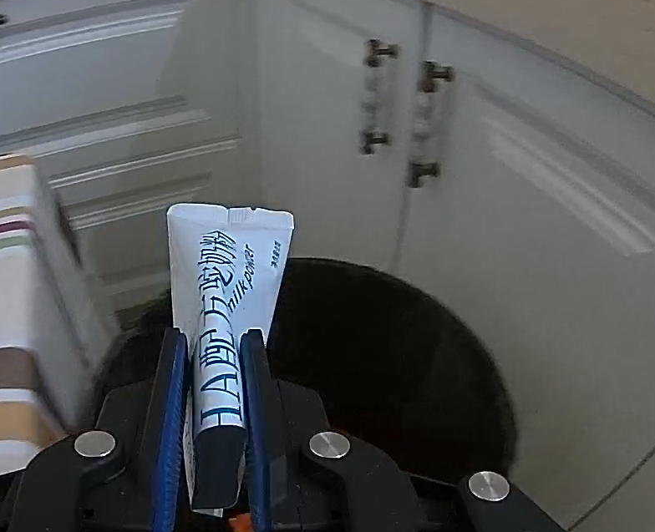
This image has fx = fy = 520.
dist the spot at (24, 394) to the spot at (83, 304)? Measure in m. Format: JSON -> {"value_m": 0.237}
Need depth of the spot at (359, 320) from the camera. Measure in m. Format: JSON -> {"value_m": 0.413}
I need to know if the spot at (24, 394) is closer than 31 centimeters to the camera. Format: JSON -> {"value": true}
